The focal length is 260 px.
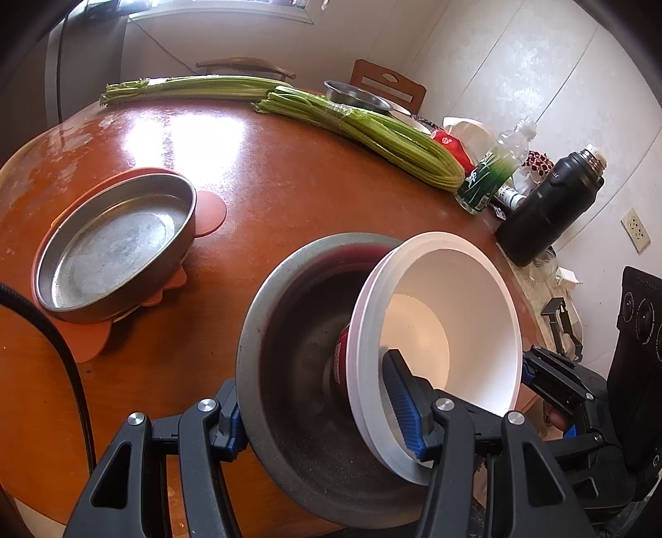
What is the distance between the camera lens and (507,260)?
1.272ft

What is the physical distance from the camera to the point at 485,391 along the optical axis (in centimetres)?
11.6

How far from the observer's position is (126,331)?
0.131 metres

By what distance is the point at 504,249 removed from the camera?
0.400 metres

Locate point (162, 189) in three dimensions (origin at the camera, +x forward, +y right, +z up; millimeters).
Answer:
(163, -136, 82)

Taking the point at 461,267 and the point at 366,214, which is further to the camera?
the point at 366,214

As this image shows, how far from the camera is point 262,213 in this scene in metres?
0.231

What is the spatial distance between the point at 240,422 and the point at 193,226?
120mm

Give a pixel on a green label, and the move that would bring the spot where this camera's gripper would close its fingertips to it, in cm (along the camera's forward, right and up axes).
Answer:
(492,170), offset (21.4, 29.1, 24.6)

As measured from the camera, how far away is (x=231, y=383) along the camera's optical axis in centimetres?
9.0

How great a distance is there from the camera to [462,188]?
0.405m

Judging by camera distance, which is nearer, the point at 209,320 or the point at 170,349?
the point at 170,349

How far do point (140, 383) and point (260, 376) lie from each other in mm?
105

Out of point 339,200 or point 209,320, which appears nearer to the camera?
point 209,320

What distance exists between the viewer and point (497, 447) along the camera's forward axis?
60mm

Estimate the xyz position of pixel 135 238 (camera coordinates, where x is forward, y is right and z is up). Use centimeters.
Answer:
(14.2, -13.9, 3.7)

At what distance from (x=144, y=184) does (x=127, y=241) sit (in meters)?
0.058

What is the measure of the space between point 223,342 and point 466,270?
0.502ft
